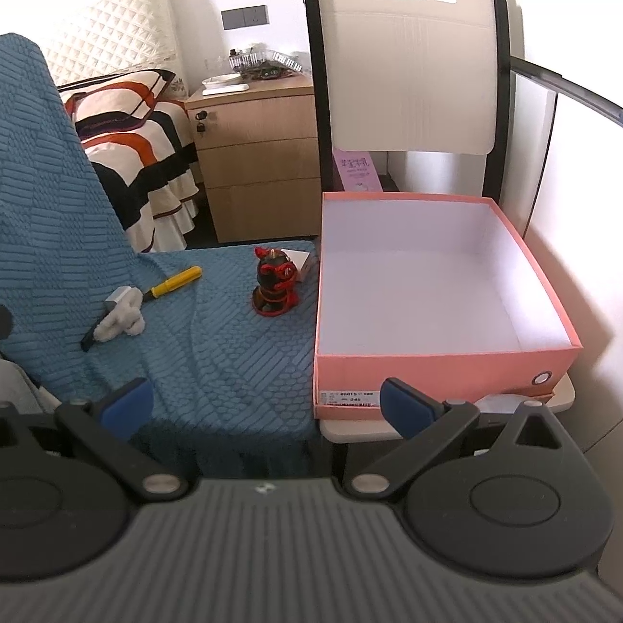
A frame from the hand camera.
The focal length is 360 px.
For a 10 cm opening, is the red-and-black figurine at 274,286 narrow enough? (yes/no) yes
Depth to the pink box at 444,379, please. 32.2 cm
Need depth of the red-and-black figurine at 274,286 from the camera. 51.4 cm
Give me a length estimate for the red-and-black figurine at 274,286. 10.4 cm
